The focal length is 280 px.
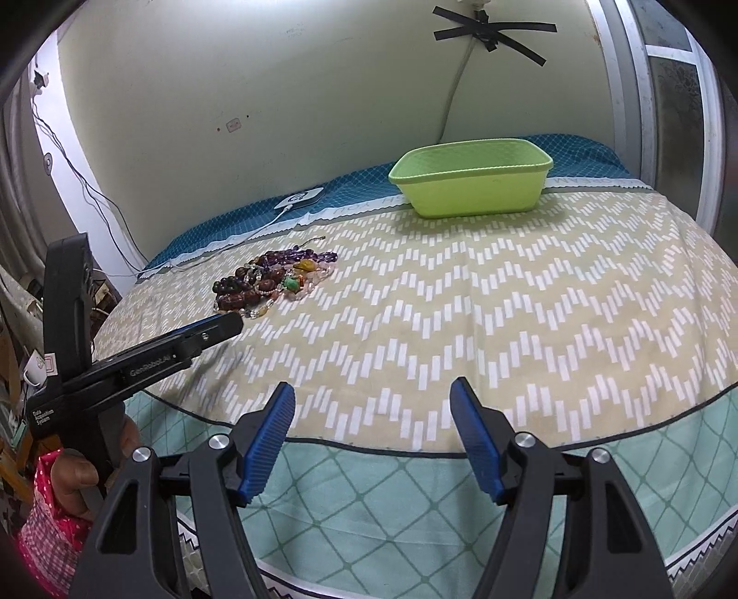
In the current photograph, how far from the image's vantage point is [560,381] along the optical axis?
0.379ft

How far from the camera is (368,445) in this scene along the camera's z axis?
12.5 cm

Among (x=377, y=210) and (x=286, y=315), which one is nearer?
(x=286, y=315)

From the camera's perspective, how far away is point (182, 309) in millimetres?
336

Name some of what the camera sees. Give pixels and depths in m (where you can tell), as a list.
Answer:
- jewelry (272, 281)
- tub (470, 180): 0.230 m

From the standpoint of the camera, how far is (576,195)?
24.2 cm

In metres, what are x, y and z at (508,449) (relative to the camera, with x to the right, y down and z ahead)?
(0.042, 0.041, 0.072)

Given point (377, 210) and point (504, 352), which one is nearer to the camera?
point (504, 352)

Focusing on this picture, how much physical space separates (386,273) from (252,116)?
0.464 meters

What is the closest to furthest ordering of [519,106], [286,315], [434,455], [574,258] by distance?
[434,455], [574,258], [286,315], [519,106]

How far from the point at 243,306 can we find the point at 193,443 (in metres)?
0.148

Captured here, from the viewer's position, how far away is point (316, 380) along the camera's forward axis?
165 millimetres

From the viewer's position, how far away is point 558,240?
19.3 cm

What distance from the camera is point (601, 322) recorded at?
0.126m

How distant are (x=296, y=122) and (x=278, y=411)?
516mm

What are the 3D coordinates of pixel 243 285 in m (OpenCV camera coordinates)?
(-0.126, -0.028, 0.263)

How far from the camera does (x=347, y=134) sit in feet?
1.427

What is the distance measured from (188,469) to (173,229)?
0.785 m
